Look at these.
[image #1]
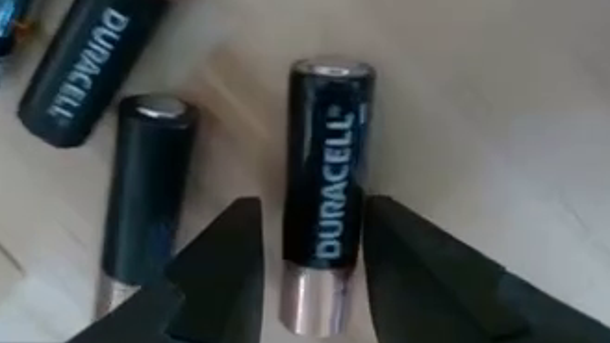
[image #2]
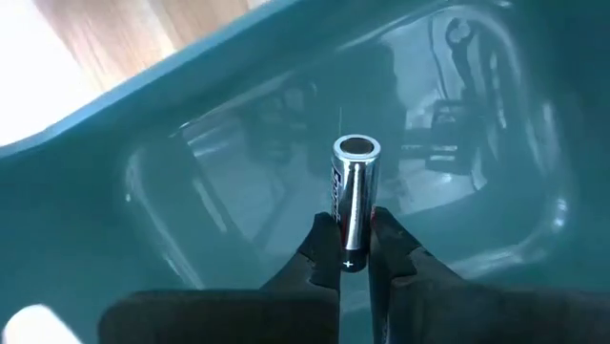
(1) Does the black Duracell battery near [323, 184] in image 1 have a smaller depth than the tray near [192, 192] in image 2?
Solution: yes
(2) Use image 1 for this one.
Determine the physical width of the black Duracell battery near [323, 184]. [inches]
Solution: 0.5 inches
